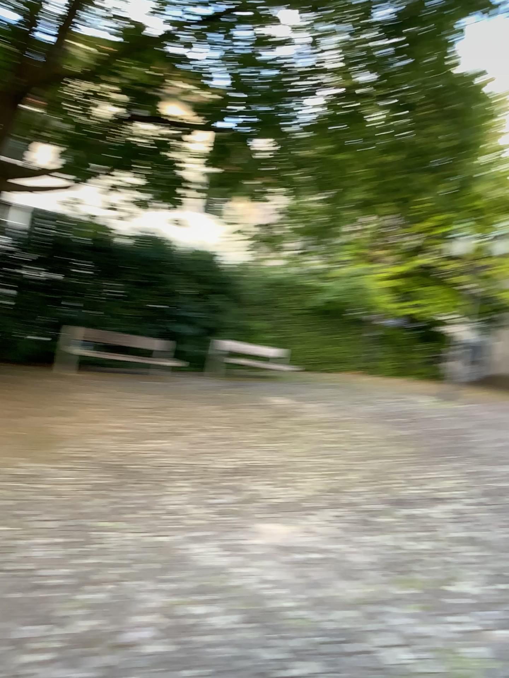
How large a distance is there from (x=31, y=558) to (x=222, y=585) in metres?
0.93

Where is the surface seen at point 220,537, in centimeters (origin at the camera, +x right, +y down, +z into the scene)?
(-19, 120, 326)

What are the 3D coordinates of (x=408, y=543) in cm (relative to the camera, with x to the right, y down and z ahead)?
(98, 134, 357)

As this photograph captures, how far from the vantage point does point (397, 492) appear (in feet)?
15.0

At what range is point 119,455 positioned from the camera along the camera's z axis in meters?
4.66

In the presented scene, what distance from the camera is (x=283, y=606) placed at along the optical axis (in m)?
2.57

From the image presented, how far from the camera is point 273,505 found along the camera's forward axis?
394cm

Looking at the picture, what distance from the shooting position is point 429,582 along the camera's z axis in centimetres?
303

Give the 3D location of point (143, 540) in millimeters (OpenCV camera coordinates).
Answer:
(-606, 1147, 3088)

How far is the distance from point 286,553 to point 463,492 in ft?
7.45

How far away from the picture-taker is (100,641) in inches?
83.8

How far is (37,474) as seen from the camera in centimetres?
402

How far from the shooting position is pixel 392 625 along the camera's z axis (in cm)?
253

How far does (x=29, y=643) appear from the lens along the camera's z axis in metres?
2.05
